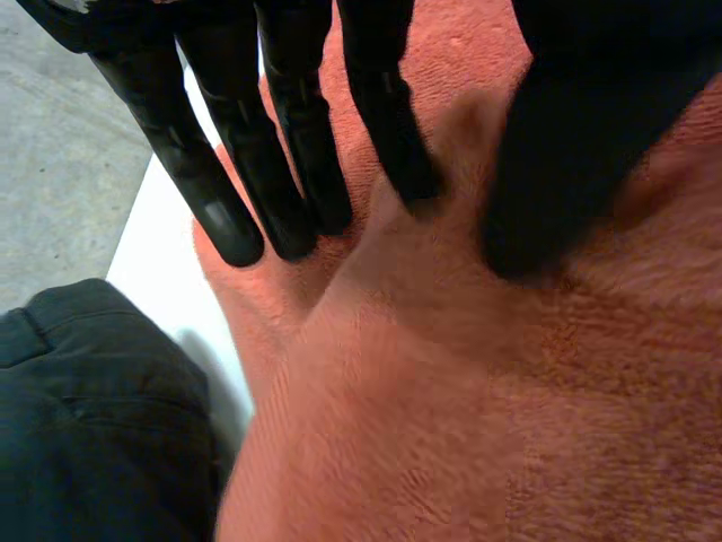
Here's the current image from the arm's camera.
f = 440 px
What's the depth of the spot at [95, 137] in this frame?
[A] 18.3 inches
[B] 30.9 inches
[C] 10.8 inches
A
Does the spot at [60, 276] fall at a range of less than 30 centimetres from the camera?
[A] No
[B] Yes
A
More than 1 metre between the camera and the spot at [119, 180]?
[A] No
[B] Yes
A
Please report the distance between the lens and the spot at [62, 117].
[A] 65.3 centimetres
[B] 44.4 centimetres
B
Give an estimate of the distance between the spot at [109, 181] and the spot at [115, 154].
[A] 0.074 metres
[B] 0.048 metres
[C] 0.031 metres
C
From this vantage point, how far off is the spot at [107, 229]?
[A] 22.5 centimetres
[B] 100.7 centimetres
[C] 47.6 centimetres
C
